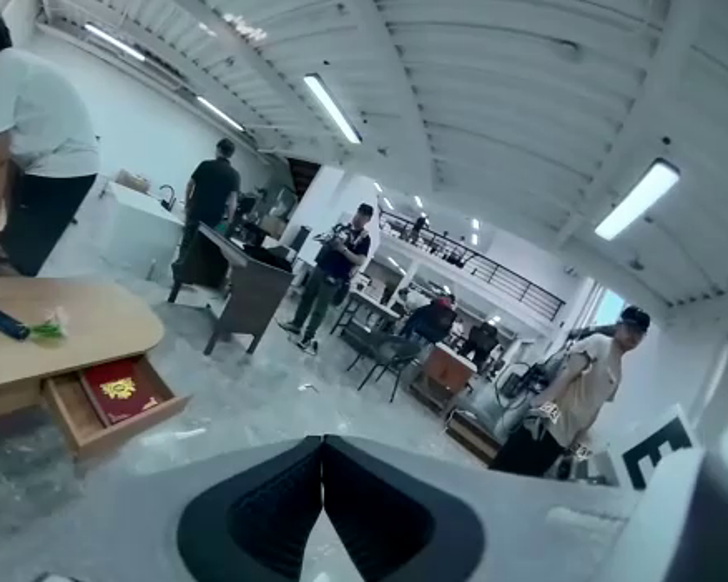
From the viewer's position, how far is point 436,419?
284.9 cm

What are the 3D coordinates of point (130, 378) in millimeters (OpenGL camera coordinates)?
(-700, -255, -535)

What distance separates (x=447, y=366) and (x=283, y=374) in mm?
2027

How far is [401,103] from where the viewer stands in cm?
239.8

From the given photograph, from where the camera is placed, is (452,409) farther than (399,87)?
Yes

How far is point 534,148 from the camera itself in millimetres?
2104

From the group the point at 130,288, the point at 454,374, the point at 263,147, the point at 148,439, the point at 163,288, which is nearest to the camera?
the point at 148,439

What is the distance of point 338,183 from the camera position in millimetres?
4694

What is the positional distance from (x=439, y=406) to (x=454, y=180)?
314.3 cm

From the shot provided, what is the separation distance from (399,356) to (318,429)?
1.40 metres

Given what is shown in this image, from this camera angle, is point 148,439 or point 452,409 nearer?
point 148,439

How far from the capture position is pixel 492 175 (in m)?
2.89

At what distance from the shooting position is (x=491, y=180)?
9.857ft

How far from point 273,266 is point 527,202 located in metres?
3.13

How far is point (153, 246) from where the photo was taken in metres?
2.00

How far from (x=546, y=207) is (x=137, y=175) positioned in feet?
22.32

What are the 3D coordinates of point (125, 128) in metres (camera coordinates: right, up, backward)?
(-4.295, 3.255, -3.055)

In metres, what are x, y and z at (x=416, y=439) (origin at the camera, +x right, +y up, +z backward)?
(0.517, -1.353, -2.085)

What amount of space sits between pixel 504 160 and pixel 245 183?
4.97 m

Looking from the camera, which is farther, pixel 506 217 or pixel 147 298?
pixel 506 217

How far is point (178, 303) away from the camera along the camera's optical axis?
1.85 meters

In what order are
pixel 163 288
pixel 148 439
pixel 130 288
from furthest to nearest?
pixel 163 288 > pixel 130 288 > pixel 148 439

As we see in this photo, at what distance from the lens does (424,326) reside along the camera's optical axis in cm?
364.1
